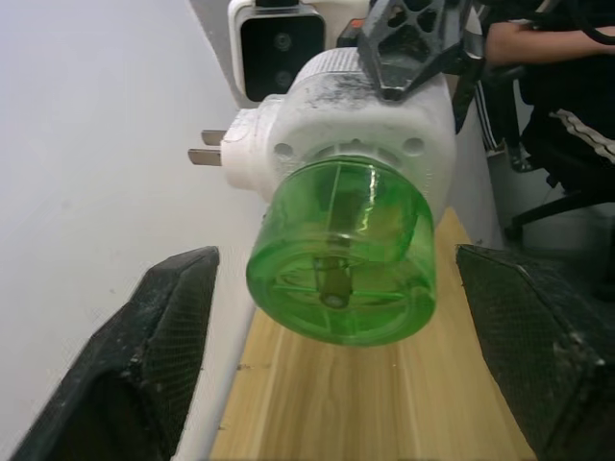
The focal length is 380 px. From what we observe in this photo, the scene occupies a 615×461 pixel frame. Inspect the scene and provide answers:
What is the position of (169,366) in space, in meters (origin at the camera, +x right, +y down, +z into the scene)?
(-0.024, 0.025, 0.067)

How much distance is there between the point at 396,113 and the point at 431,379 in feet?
0.941

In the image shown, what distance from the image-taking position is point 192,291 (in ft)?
0.260

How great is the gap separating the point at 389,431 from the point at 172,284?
0.946ft

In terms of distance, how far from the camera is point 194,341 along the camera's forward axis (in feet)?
0.262

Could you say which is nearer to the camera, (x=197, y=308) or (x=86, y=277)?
(x=197, y=308)

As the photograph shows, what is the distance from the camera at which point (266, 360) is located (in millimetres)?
424

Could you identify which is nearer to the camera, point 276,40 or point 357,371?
point 276,40

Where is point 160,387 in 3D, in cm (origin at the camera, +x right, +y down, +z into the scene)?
(-2.5, 2.7, 6.4)

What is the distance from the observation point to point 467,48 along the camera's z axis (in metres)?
0.124

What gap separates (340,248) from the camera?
3.27 inches

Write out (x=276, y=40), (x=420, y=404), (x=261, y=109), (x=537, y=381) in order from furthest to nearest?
(x=420, y=404) → (x=276, y=40) → (x=261, y=109) → (x=537, y=381)

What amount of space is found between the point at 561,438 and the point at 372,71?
0.294ft

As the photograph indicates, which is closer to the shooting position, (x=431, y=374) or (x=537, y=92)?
(x=431, y=374)

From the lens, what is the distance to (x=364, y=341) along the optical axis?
0.335ft

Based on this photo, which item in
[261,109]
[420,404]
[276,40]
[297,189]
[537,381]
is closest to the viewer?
[537,381]

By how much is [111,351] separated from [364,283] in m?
0.054

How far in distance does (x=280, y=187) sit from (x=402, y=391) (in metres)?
0.281

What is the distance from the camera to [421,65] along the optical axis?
10.0 cm

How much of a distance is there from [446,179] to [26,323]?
30.1 cm

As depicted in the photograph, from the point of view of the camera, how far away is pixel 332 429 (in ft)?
1.052

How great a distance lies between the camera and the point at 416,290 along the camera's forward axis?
8.9 centimetres

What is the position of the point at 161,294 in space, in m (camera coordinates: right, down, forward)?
(-0.027, 0.012, 0.070)
